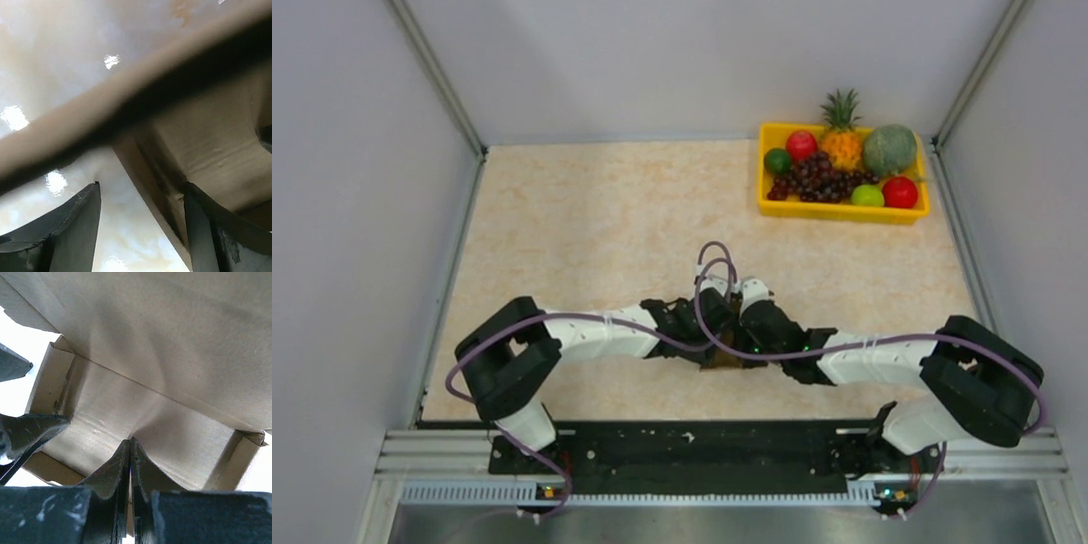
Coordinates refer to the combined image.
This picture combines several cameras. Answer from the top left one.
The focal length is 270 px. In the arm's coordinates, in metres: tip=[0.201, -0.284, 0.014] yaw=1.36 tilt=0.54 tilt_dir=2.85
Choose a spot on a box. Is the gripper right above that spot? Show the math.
Box: pixel (124, 104)
Spot straight below the gripper: (142, 185)
Error right in the picture ≈ -0.008 m
Error up in the picture ≈ 0.045 m
Picture right, in the arm's axes = (cos(yaw), sin(yaw)) = (cos(1.36), sin(1.36)) = (0.209, 0.978)
Picture up, in the arm's axes = (-sin(yaw), cos(yaw)) = (-0.978, 0.209)
Move = error right · picture right + error up · picture up = -0.008 · (0.209, 0.978) + 0.045 · (-0.978, 0.209) = (-0.046, 0.002) m
New position = tip + move = (0.201, -0.284) + (-0.046, 0.002) = (0.155, -0.282) m
Length of the move = √((-0.046)² + 0.002²) = 0.046 m
Lined up (within 0.02 m)? 0.046 ≥ 0.02, so no
